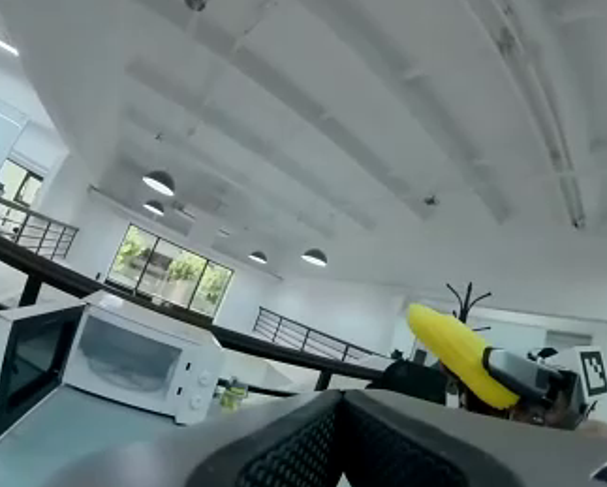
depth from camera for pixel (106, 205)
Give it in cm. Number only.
619.7
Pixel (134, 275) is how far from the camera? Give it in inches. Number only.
253.2
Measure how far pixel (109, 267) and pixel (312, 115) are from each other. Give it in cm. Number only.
588.4
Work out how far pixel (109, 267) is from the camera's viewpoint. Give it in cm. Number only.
623.4
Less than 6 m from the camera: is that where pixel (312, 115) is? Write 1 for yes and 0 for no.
1
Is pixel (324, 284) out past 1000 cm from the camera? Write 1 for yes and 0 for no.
0
